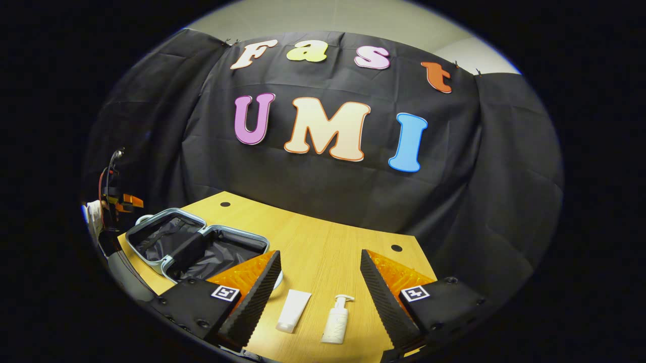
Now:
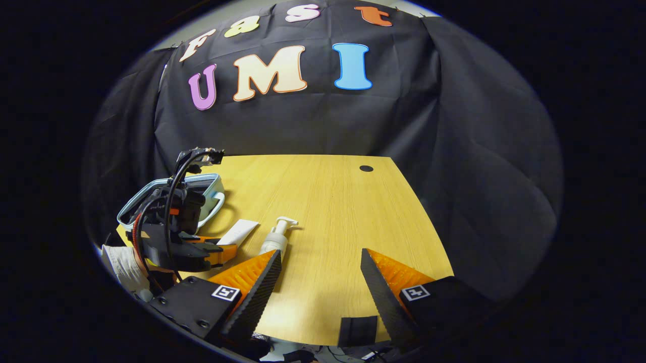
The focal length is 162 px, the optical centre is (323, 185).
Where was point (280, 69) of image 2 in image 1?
[341, 130]
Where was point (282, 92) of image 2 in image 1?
[337, 157]
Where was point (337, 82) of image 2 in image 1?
[391, 161]
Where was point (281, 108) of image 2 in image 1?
[331, 173]
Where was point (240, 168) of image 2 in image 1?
[279, 224]
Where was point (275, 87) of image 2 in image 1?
[332, 151]
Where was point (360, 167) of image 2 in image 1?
[391, 246]
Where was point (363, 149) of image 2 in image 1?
[393, 228]
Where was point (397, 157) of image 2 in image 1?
[419, 237]
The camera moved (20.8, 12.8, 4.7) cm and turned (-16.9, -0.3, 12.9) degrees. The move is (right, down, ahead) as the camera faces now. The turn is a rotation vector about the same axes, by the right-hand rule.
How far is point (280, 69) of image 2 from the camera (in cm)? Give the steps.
Same point in image 1: (341, 130)
Lens distortion: too large to triangulate
Depth ≈ 56.8 cm
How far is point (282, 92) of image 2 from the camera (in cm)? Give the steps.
Same point in image 1: (337, 157)
Lens distortion: too large to triangulate
Depth ≈ 64.0 cm
